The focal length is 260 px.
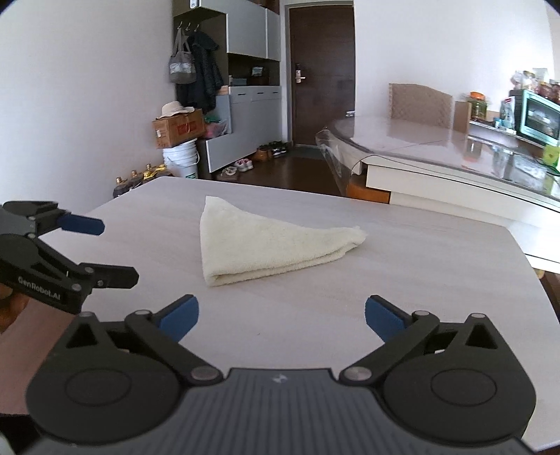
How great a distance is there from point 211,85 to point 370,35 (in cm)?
148.5

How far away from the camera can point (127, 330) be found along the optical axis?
0.236 feet

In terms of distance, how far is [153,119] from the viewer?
188.8 centimetres

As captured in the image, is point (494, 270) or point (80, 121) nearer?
point (494, 270)

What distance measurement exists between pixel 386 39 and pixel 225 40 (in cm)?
150.9

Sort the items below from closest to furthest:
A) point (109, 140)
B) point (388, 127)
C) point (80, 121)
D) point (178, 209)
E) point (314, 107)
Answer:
point (178, 209) < point (388, 127) < point (80, 121) < point (109, 140) < point (314, 107)

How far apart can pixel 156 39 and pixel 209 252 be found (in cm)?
238.1

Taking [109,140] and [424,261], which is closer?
[424,261]

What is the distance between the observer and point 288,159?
10.092ft

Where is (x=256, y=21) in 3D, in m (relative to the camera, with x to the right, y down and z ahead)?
(-0.269, -2.437, 2.184)

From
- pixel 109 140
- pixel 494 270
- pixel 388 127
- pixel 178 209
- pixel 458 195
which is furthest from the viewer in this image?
pixel 109 140

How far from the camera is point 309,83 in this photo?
3.076m

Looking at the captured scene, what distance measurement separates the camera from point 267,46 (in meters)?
2.526

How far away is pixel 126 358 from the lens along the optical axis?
2.17 inches

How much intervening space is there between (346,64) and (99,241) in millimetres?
3454

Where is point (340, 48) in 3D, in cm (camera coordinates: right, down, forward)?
(78.1, -243.3, 264.7)

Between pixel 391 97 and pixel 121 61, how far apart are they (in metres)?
2.000

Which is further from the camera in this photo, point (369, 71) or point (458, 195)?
point (369, 71)

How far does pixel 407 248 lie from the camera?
0.311 m

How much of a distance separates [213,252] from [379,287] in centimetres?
19.1

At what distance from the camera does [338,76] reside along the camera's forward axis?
285.7 cm

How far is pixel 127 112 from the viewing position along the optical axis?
5.354ft

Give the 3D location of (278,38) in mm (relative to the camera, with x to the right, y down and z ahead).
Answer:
(-23, -2591, 2677)
